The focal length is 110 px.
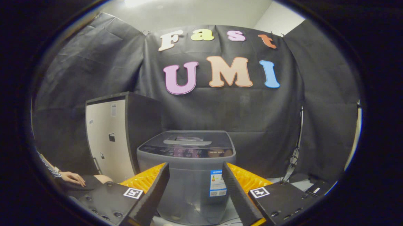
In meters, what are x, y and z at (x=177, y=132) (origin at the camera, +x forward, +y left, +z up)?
(0.623, 0.136, -0.122)

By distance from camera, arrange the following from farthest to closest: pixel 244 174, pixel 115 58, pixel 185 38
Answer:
1. pixel 185 38
2. pixel 115 58
3. pixel 244 174

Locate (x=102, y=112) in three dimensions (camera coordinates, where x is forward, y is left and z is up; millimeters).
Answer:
(331, 403, 14)

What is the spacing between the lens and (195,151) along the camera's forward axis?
0.358 meters

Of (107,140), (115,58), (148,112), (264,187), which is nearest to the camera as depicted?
(264,187)

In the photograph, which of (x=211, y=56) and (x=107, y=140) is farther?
(x=211, y=56)

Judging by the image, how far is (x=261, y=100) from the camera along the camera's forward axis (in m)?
0.756

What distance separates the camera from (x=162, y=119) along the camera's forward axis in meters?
0.839

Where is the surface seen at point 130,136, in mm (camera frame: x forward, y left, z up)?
(338, 254, -93)

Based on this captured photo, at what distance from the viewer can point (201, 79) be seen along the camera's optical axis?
2.622ft

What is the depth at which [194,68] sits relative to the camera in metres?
0.809

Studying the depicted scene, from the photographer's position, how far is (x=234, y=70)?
0.775 metres

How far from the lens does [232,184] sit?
0.090 metres

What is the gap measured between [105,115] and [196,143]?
39.5cm

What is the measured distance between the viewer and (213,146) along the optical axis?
396 millimetres

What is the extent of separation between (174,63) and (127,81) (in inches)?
16.76

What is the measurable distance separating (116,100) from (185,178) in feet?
1.321

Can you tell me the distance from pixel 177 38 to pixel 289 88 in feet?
3.792

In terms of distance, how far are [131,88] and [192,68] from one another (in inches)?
21.55

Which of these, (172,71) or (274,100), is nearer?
(274,100)

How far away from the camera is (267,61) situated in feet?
2.518

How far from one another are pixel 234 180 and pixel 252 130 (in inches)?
29.34

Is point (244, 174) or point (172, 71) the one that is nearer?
point (244, 174)
